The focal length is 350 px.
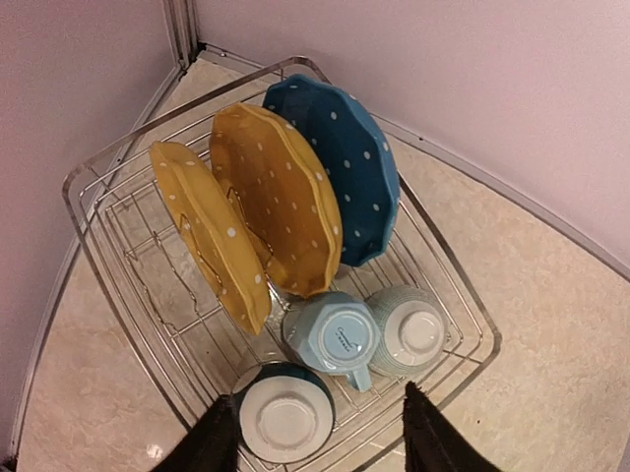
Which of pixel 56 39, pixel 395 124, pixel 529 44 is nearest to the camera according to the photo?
pixel 56 39

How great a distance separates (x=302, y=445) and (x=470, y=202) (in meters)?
0.402

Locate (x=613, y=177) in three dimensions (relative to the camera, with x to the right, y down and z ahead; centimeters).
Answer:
(44.2, -8.8, 37.8)

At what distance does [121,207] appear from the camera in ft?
1.295

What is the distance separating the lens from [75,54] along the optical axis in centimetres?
26.3

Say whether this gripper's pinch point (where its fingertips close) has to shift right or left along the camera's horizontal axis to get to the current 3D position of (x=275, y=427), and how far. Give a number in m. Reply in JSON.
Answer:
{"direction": "left", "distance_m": 0.039}

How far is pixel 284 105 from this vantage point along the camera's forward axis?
0.331m

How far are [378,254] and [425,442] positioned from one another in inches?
9.39

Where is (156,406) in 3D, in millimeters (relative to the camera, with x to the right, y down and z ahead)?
(-190, 202, 349)

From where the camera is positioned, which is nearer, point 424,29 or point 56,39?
point 56,39

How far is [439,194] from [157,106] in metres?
0.426

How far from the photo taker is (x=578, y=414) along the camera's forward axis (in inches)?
17.65

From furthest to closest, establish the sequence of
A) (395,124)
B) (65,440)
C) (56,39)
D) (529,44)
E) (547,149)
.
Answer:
(395,124)
(547,149)
(65,440)
(529,44)
(56,39)

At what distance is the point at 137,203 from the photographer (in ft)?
1.313

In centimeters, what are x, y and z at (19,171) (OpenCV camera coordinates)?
(-29.7, -6.5, 25.5)

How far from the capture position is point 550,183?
46.8cm

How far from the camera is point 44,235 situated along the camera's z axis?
1.099 feet

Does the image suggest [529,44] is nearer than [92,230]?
Yes

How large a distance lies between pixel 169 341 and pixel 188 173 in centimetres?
23.1

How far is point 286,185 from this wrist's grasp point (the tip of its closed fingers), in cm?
20.9

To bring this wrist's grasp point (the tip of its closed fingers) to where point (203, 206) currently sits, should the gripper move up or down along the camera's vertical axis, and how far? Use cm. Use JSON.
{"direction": "up", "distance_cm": 7.2}

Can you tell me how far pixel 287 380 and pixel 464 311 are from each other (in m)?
0.272

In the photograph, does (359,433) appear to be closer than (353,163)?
No

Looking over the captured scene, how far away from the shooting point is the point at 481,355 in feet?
1.438

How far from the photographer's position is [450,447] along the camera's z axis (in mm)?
62

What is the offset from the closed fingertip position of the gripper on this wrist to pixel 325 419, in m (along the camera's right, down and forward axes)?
(0.008, 0.126, 0.211)

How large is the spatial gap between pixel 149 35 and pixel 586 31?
51.5 centimetres
